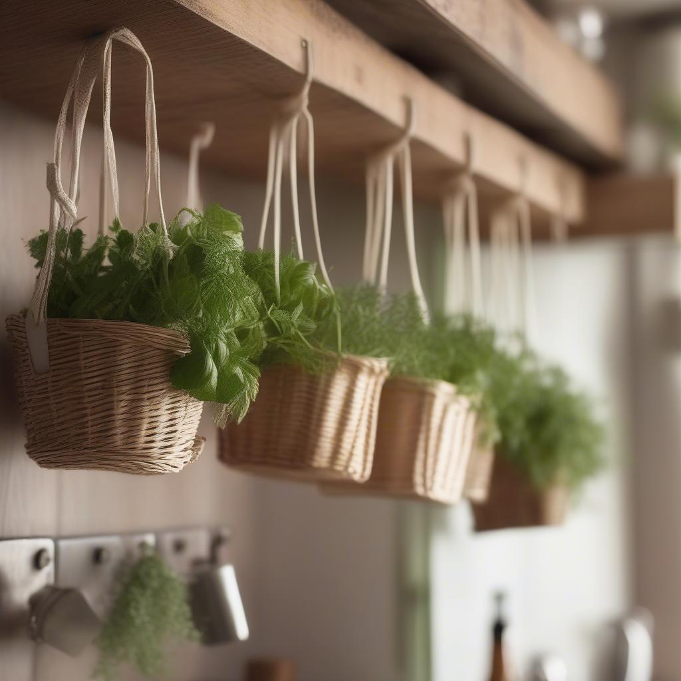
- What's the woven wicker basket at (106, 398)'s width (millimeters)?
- Somewhere near 180 millimeters.
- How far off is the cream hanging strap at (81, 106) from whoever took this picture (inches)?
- It's 52.5 inches away.
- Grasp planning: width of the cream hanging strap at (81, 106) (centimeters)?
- It's about 9.6 centimeters across.
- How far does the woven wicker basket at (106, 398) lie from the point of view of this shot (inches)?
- Estimated at 49.8 inches.
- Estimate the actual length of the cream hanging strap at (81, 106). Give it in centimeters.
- I make the cream hanging strap at (81, 106) about 27.1 centimeters.
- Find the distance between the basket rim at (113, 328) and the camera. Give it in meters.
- The basket rim at (113, 328) sits about 1.257 meters away.
